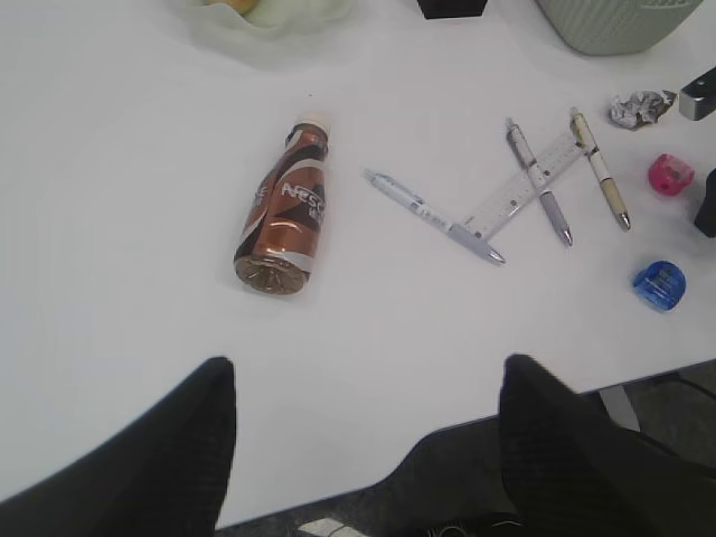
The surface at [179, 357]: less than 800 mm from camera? yes
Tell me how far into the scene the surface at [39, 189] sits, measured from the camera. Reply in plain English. The picture puts the surface at [39, 189] at a depth of 450 mm.
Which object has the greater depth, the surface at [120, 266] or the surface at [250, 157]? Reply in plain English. Measured from the camera, the farther of the surface at [120, 266] and the surface at [250, 157] is the surface at [250, 157].
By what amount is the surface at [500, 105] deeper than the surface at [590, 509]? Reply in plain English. The depth of the surface at [500, 105] minus the depth of the surface at [590, 509] comes out to 499 mm.
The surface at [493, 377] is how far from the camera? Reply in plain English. The distance between the lens and the surface at [493, 377] is 436 mm.
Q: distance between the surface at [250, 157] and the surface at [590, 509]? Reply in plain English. Between the surface at [250, 157] and the surface at [590, 509], the distance is 455 mm.
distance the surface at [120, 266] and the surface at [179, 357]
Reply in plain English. distance from the surface at [120, 266] to the surface at [179, 357] is roughly 89 mm
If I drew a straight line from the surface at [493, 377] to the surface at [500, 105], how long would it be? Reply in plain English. The surface at [493, 377] and the surface at [500, 105] are 291 mm apart.
